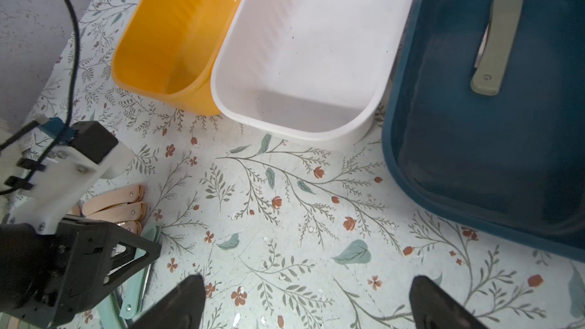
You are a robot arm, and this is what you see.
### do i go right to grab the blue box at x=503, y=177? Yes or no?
Yes

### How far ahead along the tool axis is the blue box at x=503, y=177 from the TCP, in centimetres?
9.3 centimetres.

